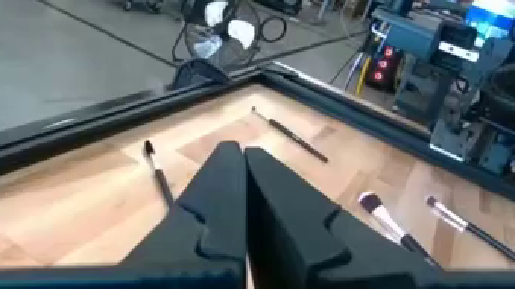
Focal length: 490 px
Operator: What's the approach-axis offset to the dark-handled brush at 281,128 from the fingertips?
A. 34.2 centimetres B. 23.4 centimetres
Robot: A
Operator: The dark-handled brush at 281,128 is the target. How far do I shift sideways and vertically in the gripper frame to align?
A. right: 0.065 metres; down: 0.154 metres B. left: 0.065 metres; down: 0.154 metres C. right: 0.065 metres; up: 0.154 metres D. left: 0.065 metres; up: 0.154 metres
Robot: A
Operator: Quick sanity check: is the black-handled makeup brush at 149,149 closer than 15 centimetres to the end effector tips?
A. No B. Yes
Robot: A
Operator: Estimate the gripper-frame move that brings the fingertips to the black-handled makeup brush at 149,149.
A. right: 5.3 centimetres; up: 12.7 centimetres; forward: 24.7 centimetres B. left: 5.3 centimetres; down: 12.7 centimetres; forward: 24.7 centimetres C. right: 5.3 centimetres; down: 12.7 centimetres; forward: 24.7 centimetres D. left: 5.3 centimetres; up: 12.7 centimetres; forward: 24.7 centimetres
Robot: B
